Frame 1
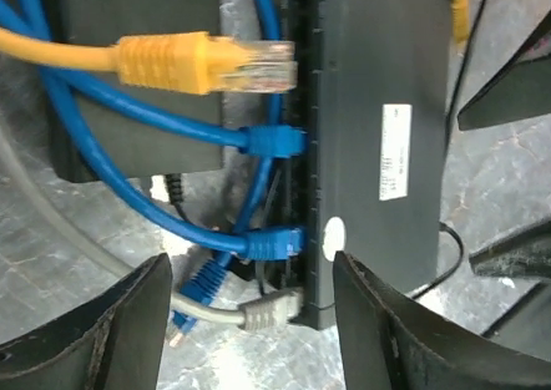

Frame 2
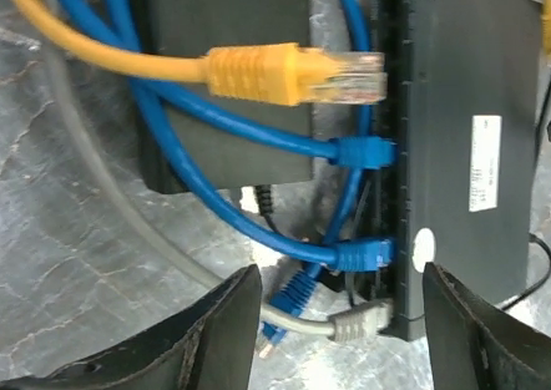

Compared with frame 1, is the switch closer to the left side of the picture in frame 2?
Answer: no
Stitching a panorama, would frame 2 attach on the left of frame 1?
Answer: yes
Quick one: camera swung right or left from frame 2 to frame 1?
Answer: right
